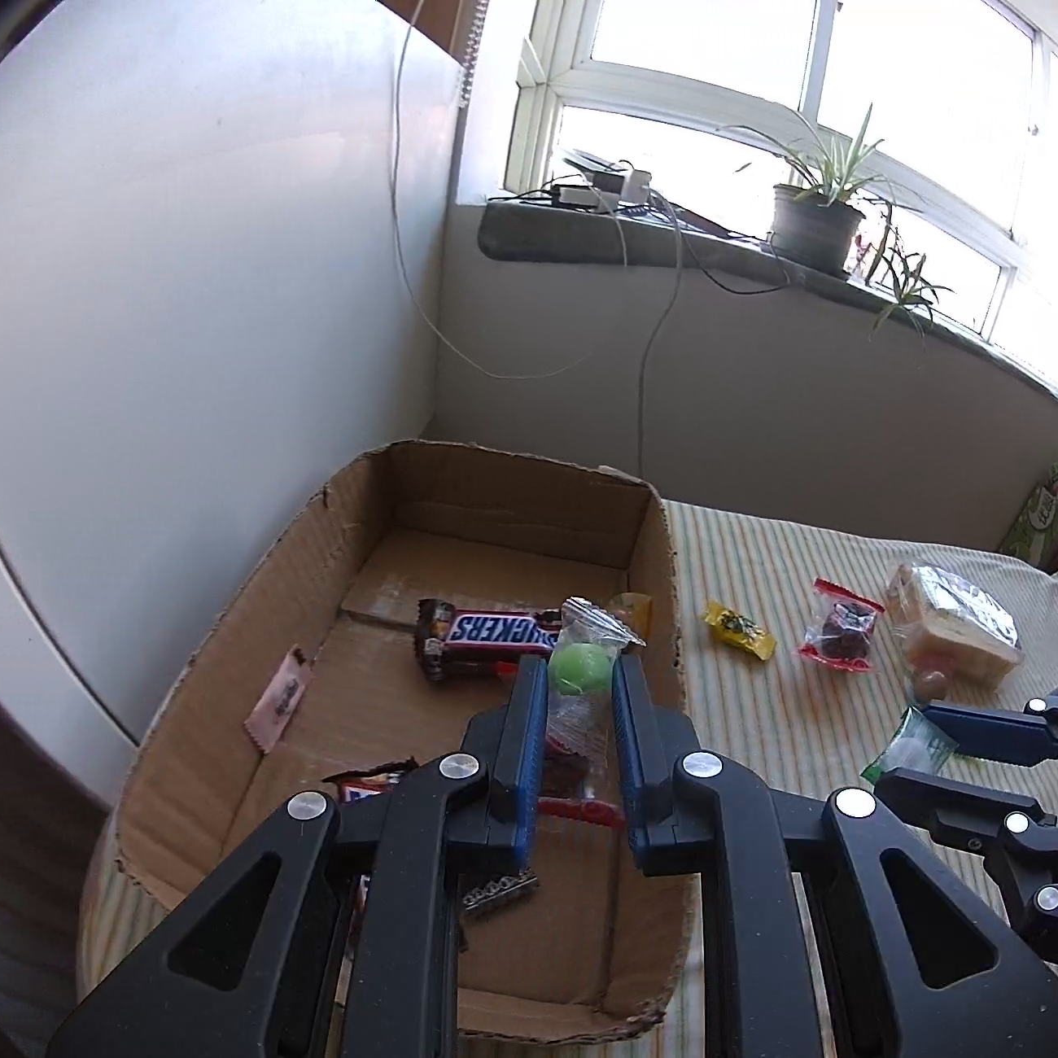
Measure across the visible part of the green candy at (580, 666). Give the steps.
Real size ≈ 1.3 cm
Edges: (580, 643), (580, 693)
Apparent size = 693 − 643 = 50 px
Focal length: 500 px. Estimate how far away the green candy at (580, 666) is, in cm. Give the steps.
Distance from the camera = focal length × real size ÷ apparent size = 500 × 1.3 ÷ 50 = 13.0 cm
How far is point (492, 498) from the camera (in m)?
0.293
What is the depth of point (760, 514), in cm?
78.4
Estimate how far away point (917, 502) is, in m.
0.768
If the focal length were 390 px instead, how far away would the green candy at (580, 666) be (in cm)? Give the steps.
Distance from the camera = focal length × real size ÷ apparent size = 390 × 1.3 ÷ 50 = 10.1 cm
